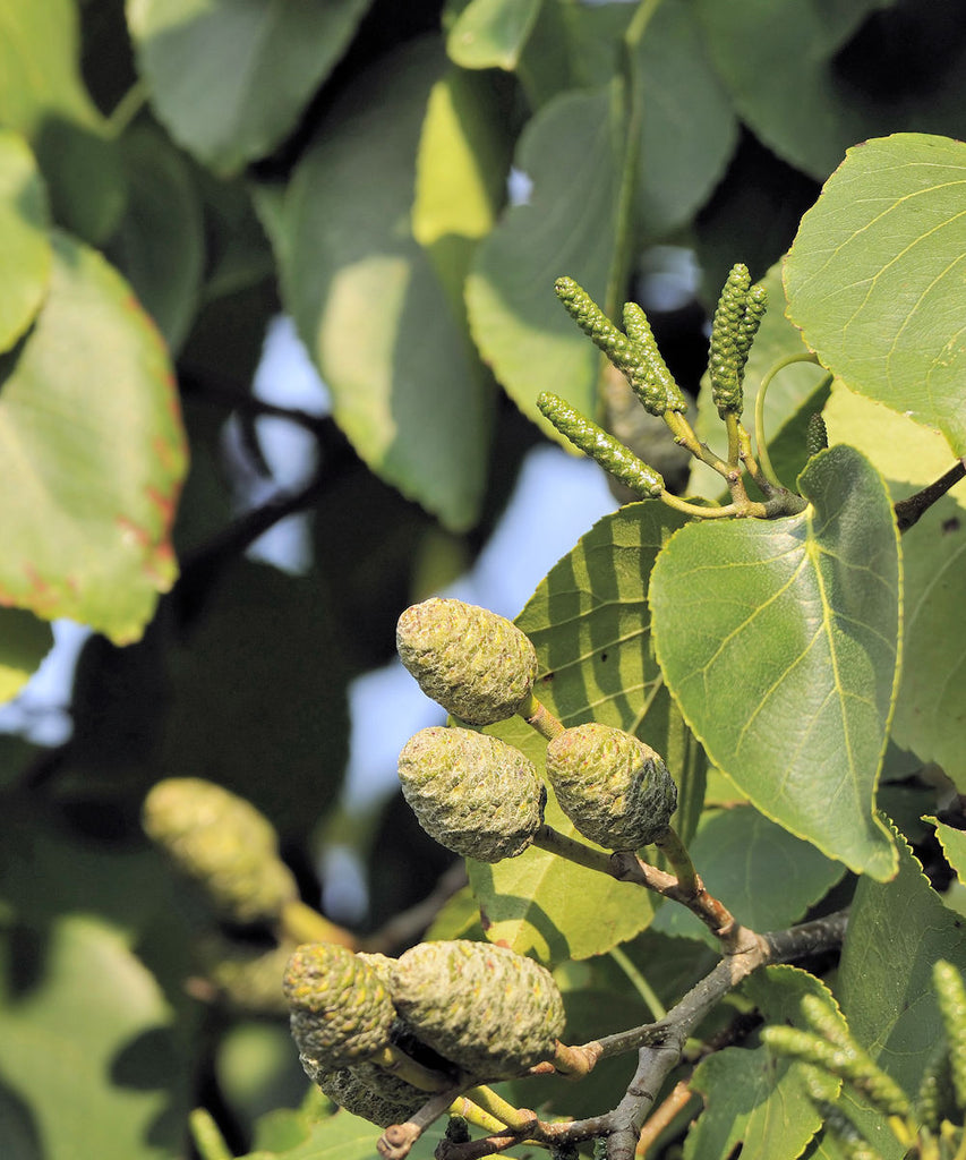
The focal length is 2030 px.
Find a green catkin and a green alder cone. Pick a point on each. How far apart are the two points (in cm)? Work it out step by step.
Green catkin: pixel (729, 342), depth ≈ 31.0 cm
Green alder cone: pixel (479, 1006), depth ≈ 28.3 cm
Offset in the image plane ≈ 10.3 cm
Depth offset = 31.0 - 28.3 = 2.7 cm
Distance = √(offset in the image plane² + depth offset²) = √(10.3² + 2.7²) = 10.6 cm
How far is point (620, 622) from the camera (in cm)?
35.1
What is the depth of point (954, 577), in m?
0.376
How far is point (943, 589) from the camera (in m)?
0.376
